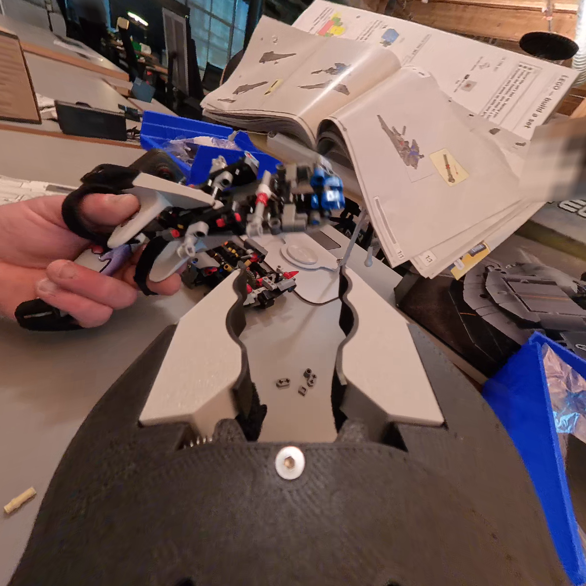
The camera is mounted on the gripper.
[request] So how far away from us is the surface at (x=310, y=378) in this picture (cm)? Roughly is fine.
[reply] 27 cm
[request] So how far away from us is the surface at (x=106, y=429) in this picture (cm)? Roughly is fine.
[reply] 6 cm
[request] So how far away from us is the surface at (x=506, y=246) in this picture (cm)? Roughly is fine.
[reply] 33 cm
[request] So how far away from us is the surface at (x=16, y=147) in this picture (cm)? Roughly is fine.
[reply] 45 cm
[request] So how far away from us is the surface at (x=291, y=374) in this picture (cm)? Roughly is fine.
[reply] 27 cm
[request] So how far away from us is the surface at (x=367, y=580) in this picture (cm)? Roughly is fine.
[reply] 4 cm
